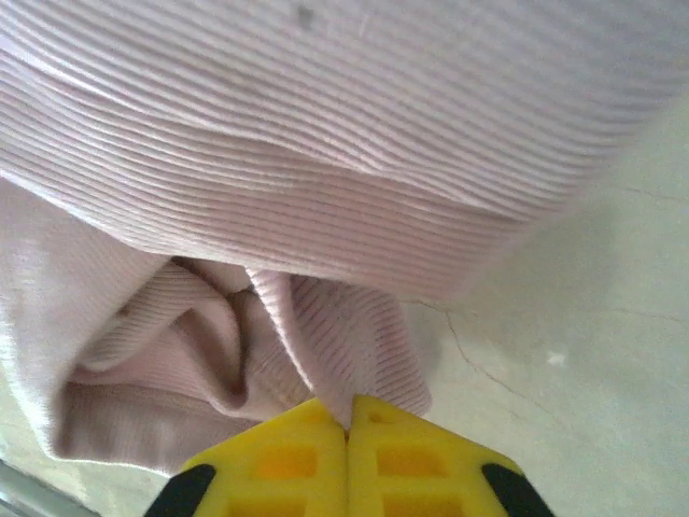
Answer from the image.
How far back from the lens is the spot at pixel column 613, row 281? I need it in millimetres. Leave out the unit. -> 93
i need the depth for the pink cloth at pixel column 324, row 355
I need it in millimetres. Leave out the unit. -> 83
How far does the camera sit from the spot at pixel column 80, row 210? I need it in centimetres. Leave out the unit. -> 6.3
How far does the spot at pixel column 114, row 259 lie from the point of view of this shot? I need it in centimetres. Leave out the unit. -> 8.4
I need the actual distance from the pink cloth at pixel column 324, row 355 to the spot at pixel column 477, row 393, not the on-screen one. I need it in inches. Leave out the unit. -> 2.1
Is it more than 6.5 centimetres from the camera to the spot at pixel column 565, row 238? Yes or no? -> Yes
